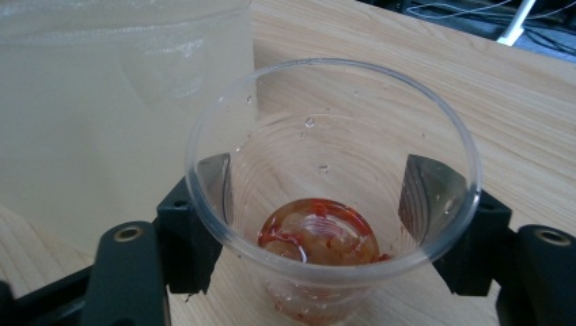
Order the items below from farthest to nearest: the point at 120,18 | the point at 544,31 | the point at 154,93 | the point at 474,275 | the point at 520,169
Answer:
the point at 544,31 > the point at 520,169 > the point at 154,93 > the point at 120,18 > the point at 474,275

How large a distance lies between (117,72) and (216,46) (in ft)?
0.163

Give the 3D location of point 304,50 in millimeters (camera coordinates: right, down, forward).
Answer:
(17, -106, 279)

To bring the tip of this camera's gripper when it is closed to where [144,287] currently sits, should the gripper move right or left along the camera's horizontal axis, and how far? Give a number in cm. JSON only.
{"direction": "left", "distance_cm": 3.5}

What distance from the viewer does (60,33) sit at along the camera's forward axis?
0.280ft

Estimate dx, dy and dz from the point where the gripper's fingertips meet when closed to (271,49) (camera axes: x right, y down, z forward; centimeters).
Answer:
(-2.5, -11.5, 17.0)

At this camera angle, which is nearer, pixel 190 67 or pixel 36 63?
pixel 36 63

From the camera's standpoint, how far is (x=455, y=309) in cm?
13.3

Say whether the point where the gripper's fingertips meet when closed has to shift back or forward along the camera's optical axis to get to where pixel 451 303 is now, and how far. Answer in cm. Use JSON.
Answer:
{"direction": "forward", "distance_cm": 2.2}

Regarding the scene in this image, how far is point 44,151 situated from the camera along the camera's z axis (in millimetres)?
101

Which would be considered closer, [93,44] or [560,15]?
[93,44]

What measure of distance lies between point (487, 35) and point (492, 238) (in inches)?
70.06

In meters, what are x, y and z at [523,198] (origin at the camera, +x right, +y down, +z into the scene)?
(0.136, 0.021, 0.169)

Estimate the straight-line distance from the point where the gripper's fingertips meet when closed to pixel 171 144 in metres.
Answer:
0.074

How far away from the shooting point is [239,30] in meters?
0.149

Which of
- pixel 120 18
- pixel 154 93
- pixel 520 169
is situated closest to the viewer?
pixel 120 18

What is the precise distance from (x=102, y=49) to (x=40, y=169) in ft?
0.162

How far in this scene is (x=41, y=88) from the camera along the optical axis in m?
0.089

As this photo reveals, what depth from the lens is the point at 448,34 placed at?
291mm

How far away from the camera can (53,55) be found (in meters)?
0.087

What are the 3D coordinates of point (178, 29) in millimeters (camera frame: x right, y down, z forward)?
(-44, -54, 118)

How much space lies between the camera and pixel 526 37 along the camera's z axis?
141.7 centimetres

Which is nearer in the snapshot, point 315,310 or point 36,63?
point 36,63

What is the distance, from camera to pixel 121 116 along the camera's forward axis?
0.377 ft

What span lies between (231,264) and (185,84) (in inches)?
3.40

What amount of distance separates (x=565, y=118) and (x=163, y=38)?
0.870 feet

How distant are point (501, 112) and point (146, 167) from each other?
0.241 meters
